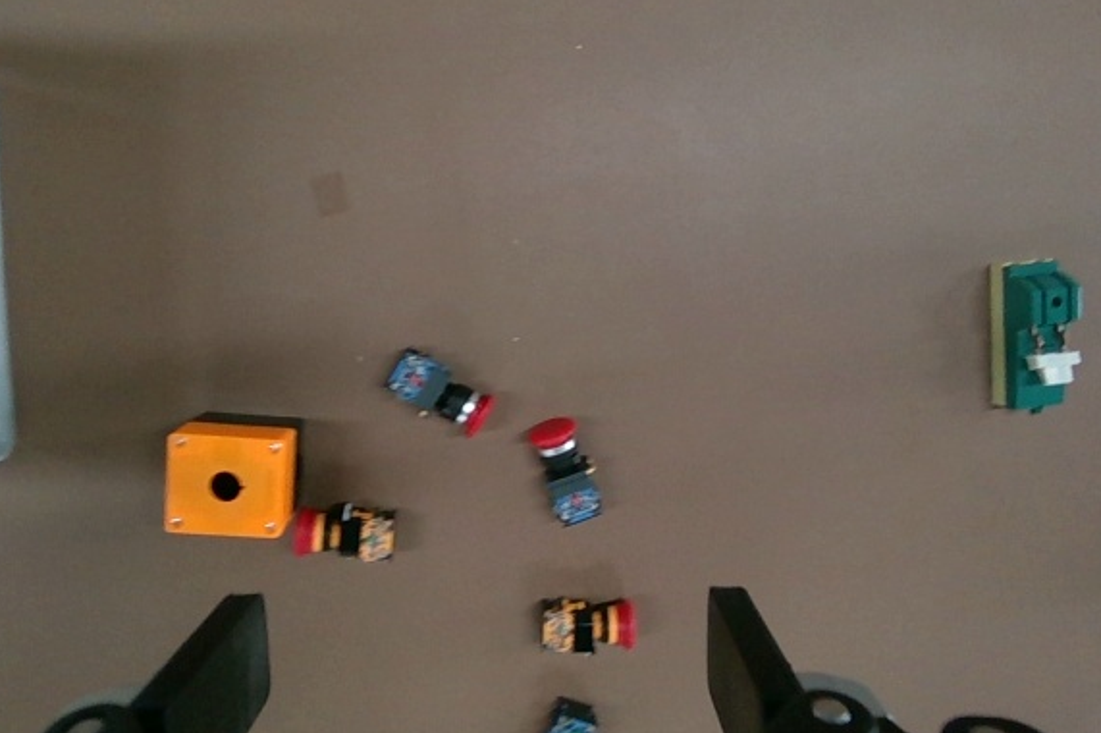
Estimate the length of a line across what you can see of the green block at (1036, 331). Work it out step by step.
Real size ≈ 12.2 cm
Opposite edges: (1036, 261), (1036, 411)
Size in pixels = 411 - 261 = 150 px
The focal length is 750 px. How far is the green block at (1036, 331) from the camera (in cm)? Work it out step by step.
Distance = focal length × real size / size in pixels = 750 × 12.2 / 150 = 61.0 cm
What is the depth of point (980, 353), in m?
0.621
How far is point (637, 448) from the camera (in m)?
0.603
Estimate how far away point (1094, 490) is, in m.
0.649
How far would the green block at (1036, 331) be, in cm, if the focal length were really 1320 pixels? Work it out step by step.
Distance = focal length × real size / size in pixels = 1320 × 12.2 / 150 = 107.4 cm
